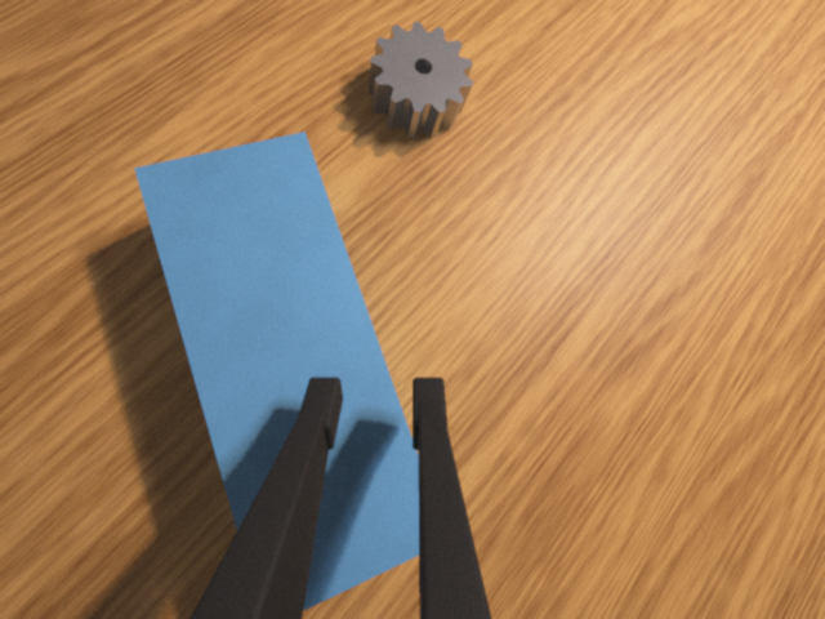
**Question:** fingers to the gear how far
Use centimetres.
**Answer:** 13.3 cm

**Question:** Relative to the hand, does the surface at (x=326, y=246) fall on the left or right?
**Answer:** left

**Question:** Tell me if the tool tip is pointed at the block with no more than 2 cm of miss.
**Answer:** no

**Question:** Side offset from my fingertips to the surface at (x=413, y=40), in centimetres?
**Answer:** 1.0 cm to the right

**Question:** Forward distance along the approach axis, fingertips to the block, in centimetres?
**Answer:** 1.8 cm

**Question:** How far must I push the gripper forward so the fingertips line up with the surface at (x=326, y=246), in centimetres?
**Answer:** 4.1 cm

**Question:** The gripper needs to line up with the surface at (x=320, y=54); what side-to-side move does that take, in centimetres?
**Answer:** 3.4 cm to the left

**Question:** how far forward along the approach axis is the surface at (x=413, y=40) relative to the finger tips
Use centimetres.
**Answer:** 13.1 cm

